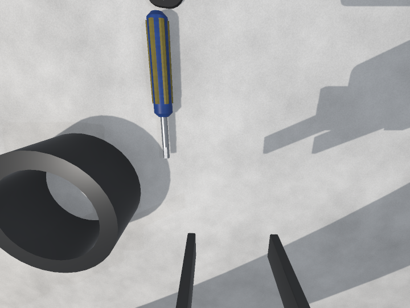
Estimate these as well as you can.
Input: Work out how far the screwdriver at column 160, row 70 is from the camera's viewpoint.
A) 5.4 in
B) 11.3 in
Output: A
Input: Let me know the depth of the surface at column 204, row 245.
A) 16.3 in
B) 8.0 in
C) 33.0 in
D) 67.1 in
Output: B
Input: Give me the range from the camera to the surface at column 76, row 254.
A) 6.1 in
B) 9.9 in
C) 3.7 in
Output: A
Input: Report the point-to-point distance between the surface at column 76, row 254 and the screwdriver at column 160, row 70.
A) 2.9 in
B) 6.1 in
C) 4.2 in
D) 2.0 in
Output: B
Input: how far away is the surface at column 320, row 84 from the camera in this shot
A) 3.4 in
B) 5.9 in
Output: B
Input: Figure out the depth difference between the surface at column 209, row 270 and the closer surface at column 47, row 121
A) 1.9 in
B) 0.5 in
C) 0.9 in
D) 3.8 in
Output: A
